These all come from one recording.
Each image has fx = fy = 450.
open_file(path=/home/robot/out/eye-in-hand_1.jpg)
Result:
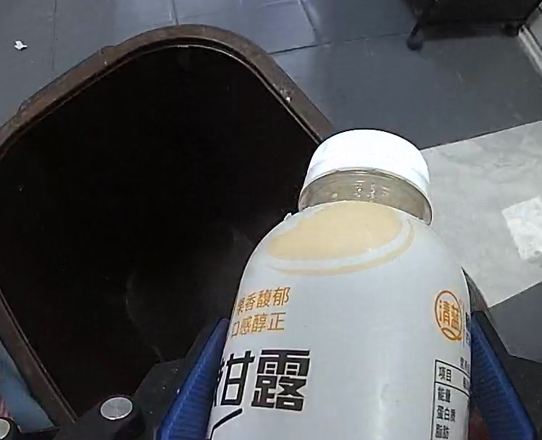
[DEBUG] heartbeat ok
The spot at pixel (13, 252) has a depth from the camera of 24 cm.
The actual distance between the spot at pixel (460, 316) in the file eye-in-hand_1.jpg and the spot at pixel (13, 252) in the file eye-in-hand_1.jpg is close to 25 cm.
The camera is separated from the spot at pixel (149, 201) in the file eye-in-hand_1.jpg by 41 cm.
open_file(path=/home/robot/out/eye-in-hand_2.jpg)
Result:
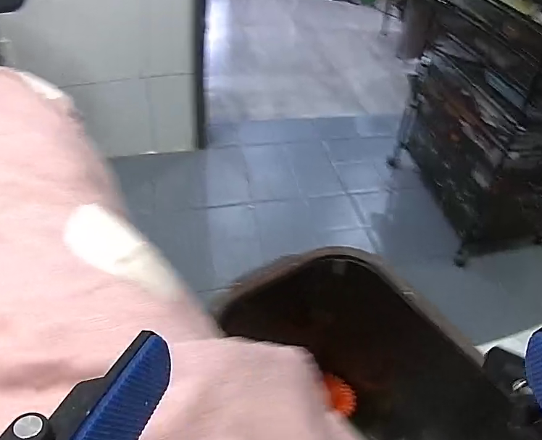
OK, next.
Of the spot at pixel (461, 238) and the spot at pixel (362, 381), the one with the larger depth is the spot at pixel (461, 238).
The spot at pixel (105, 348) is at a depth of 16 cm.
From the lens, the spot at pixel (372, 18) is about 320 cm away.
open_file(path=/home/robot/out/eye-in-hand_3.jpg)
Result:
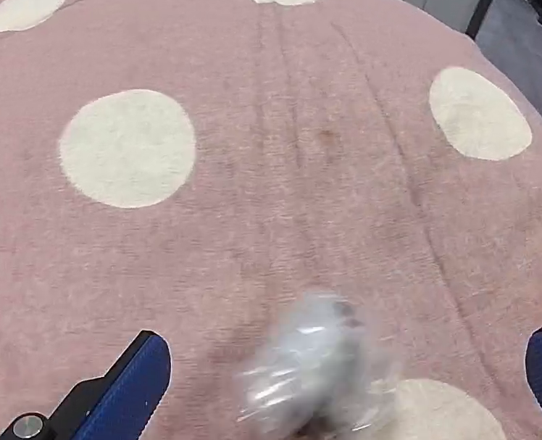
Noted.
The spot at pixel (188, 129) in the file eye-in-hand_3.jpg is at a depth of 22 cm.
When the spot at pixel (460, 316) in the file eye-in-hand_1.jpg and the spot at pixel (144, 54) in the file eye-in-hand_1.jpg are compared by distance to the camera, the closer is the spot at pixel (460, 316) in the file eye-in-hand_1.jpg.
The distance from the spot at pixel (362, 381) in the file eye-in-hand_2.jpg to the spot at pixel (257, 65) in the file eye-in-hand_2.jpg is 211 cm.
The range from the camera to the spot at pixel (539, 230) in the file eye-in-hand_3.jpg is 20 cm.
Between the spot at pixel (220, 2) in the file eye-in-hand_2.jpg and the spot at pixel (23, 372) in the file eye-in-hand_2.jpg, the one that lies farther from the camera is the spot at pixel (220, 2) in the file eye-in-hand_2.jpg.
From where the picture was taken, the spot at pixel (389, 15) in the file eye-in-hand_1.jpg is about 96 cm away.
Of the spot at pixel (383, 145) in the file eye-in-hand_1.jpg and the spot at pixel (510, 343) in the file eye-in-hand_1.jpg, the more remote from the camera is the spot at pixel (510, 343) in the file eye-in-hand_1.jpg.
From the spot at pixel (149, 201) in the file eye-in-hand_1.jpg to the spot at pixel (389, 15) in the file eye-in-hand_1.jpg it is 83 cm.
